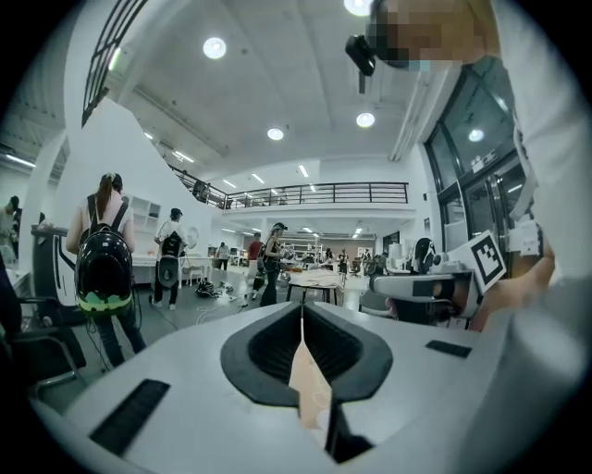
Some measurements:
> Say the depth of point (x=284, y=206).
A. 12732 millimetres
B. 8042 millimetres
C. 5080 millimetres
C. 5080 millimetres
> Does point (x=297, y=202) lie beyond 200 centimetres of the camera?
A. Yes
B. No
A. Yes
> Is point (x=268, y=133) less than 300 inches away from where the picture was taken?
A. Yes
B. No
A. Yes
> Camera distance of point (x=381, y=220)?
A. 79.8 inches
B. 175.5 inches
B. 175.5 inches
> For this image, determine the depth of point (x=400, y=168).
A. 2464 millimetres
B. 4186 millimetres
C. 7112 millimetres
B. 4186 millimetres
